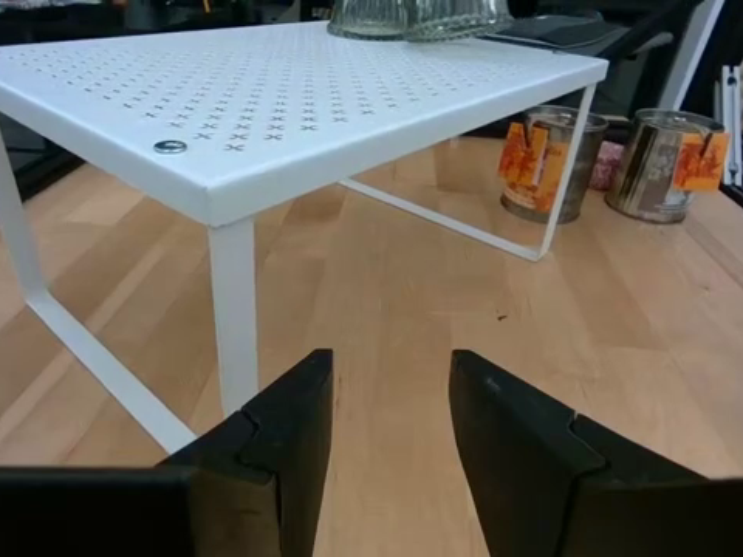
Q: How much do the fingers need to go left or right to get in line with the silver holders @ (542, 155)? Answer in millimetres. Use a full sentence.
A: In the left-right direction, the silver holders @ (542, 155) is displaced from the claw by 164 millimetres right.
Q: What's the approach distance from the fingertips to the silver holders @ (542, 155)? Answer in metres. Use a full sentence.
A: The approach depth from the fingertips to the silver holders @ (542, 155) is about 0.356 metres.
